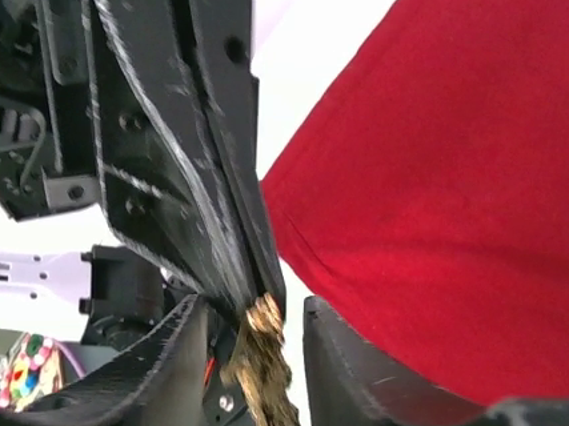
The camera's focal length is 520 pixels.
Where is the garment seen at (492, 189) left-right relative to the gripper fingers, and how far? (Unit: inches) right: 6.5
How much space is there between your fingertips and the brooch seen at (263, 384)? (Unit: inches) 1.0
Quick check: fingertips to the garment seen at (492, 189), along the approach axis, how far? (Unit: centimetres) 17.9
